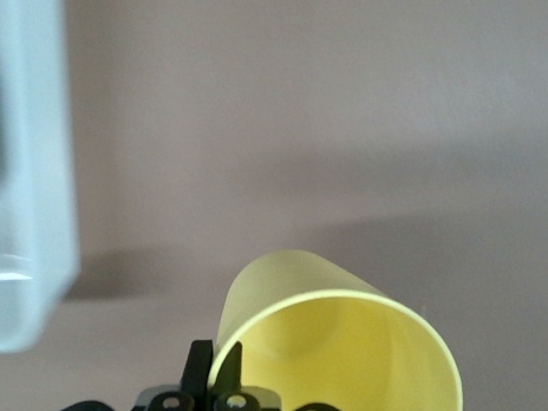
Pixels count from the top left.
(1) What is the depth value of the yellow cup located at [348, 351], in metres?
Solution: That's 0.208 metres.
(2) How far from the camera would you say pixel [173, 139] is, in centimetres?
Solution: The depth is 31.0 centimetres.
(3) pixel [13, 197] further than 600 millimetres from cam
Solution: no
